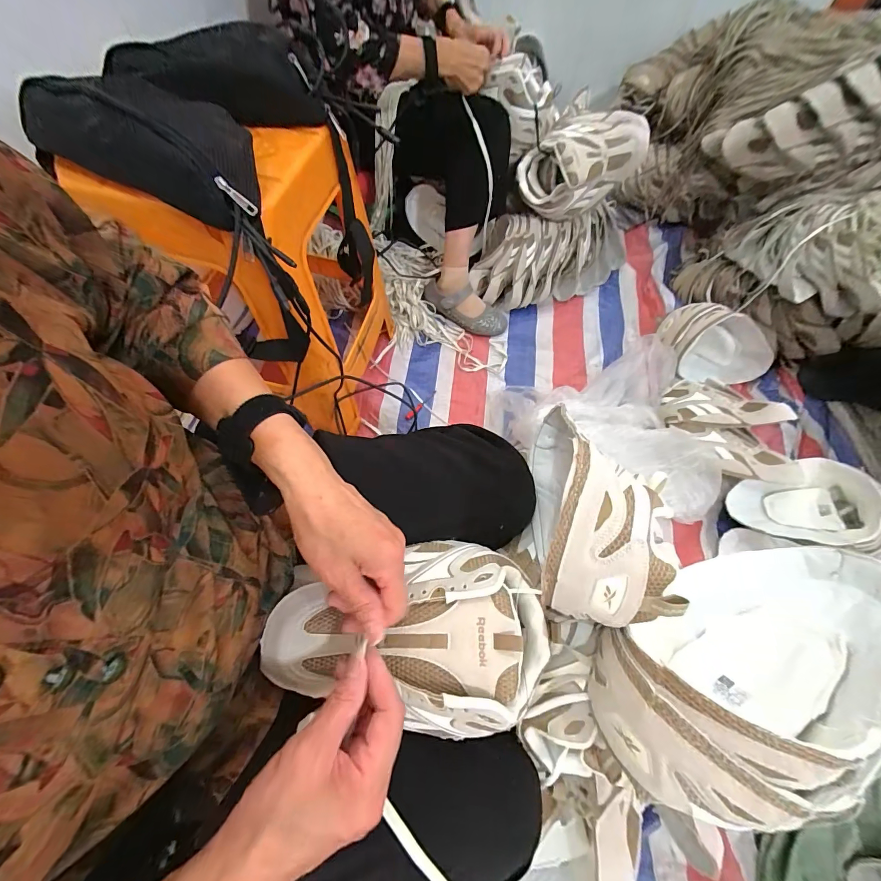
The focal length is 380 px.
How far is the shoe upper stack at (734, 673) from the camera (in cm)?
29.0
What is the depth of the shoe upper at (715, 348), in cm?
94.2
